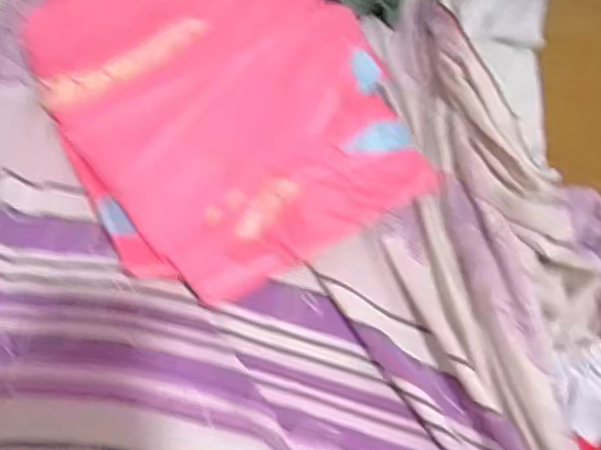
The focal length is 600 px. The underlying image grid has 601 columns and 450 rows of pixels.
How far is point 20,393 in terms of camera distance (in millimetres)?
520

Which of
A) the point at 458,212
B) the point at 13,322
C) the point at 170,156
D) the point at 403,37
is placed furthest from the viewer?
the point at 403,37

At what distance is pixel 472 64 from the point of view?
683mm

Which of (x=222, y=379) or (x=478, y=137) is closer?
(x=222, y=379)

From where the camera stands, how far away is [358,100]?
66.4 centimetres

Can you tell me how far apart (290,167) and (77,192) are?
0.760ft

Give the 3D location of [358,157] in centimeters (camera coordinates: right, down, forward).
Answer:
(5.8, -7.3, 65.3)

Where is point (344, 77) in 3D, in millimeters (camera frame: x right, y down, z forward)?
(44, -162, 664)

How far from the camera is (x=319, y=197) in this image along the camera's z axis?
2.068ft

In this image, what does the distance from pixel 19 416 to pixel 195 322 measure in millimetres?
183

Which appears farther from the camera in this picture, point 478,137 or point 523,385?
point 478,137

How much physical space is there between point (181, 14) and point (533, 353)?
0.503m

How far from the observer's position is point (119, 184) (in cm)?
58.0

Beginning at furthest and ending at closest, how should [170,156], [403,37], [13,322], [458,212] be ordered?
[403,37], [458,212], [170,156], [13,322]

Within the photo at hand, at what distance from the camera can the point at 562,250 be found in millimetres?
679

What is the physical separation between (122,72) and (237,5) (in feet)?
0.508

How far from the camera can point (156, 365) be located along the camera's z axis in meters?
0.571

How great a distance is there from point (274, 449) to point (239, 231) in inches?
8.23

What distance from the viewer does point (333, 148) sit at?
64.3 centimetres

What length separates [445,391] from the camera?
60.7 centimetres

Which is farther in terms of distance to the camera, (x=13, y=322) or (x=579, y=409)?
(x=579, y=409)

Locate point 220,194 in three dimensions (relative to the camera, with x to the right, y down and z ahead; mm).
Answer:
(-84, -32, 604)
